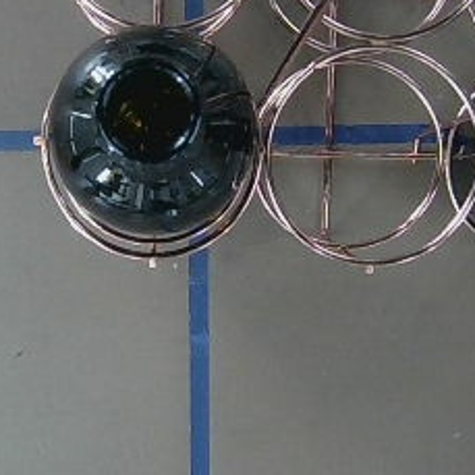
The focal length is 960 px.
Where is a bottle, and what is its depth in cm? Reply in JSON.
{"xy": [152, 148], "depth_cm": 23.1}
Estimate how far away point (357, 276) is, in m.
0.49
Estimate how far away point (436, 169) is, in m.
0.48
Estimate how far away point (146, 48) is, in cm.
31.6
